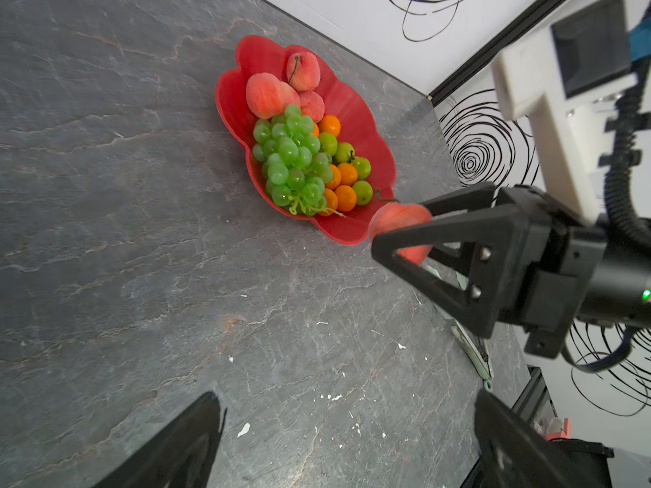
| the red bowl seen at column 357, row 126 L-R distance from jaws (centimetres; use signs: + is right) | +2.0 |
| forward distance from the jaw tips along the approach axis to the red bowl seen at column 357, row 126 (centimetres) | 38.8 |
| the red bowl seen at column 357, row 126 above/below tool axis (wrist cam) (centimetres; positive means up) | +5.6 |
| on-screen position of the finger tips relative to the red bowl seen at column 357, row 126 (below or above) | below |
